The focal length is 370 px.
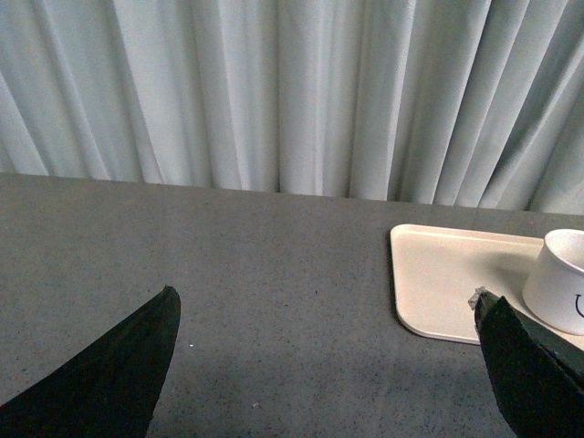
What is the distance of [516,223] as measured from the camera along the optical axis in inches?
24.39

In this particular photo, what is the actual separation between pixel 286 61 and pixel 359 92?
0.414 ft

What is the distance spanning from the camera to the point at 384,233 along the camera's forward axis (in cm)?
58.1

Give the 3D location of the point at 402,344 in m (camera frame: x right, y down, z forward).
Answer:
(0.118, 0.127, 0.384)

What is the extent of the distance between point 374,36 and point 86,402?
22.49 inches

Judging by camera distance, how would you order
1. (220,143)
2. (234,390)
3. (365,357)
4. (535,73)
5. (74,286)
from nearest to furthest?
(234,390), (365,357), (74,286), (535,73), (220,143)

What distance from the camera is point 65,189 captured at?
0.70 meters

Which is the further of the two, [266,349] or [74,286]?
[74,286]

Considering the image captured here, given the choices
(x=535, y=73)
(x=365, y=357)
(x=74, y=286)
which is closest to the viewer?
(x=365, y=357)

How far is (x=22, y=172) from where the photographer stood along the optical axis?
723 mm

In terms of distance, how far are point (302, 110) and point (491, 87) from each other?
0.922 ft

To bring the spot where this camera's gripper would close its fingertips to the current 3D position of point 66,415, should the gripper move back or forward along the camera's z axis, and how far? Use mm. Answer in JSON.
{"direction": "back", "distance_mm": 43}

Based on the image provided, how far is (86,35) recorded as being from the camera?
0.58m

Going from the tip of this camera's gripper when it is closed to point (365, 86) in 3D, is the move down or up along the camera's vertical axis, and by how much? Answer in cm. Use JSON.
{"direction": "up", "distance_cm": 23.8}

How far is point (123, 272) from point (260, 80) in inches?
14.50

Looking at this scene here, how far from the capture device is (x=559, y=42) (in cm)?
49.7

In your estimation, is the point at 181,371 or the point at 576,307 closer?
the point at 181,371

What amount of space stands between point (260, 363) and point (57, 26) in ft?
1.93

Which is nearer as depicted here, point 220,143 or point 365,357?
point 365,357

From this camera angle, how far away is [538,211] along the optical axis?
665 mm

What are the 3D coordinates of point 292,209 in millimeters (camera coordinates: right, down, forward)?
(1, -27, 650)

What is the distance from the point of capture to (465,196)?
2.139ft

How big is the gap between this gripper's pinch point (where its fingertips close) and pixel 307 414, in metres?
0.26

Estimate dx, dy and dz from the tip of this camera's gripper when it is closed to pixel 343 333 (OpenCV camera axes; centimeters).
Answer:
(4.8, 9.7, 29.4)

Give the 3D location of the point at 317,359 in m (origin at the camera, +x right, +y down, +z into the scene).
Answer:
(0.025, 0.136, 0.364)

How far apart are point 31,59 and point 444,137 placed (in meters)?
0.70

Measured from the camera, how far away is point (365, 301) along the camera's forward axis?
0.44 metres
